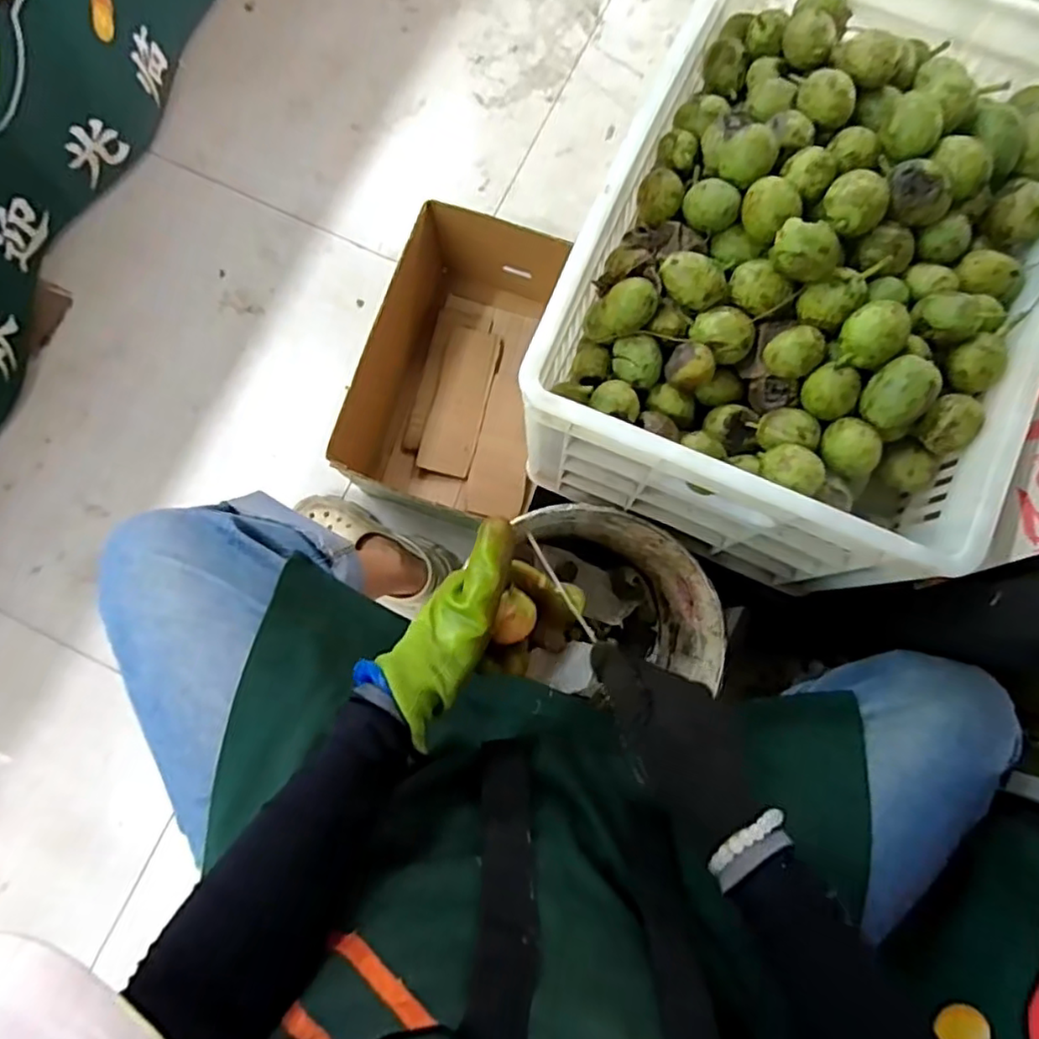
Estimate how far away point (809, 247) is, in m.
0.486
